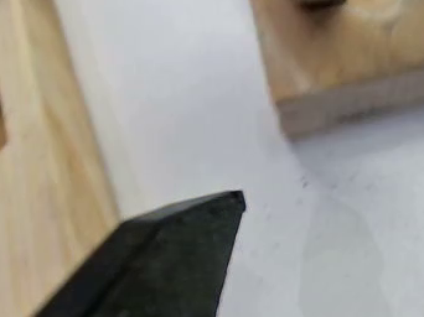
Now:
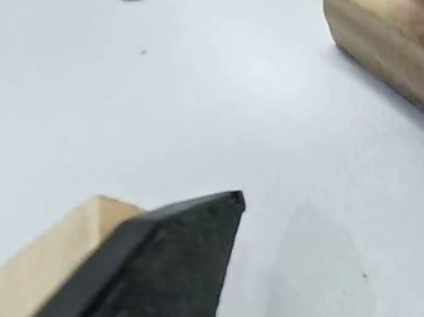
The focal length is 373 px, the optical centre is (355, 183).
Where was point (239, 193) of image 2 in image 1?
on the gripper
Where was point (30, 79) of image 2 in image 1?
out of view
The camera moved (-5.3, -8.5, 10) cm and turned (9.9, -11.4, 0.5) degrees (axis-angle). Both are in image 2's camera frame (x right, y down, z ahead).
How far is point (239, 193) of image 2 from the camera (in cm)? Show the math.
In image 1: it moves with the camera, so can't triangulate
Depth ≈ 9.1 cm
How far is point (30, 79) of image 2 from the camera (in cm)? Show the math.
In image 1: out of view, so can't triangulate
Depth ≈ 19.5 cm
